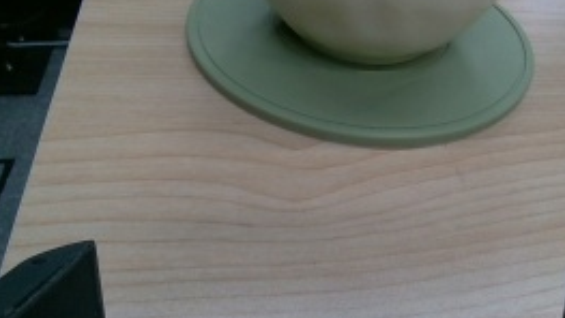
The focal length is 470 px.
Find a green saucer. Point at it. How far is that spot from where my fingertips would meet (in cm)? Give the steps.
Where the fingertips would meet: pixel (329, 261), depth ≈ 11.4 cm
Green saucer: pixel (415, 104), depth ≈ 18.3 cm
Ahead = object depth - fingertip depth = 18.3 - 11.4 = 6.9 cm
Right of the fingertips ≈ 4.0 cm
Down from the fingertips ≈ -5.7 cm
Total distance = √(ahead² + right² + down²) = √(6.9² + 4.0² + (-5.7)²) = 9.8 cm
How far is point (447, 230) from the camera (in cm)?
15.0
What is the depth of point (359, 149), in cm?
17.1
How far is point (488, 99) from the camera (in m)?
0.187
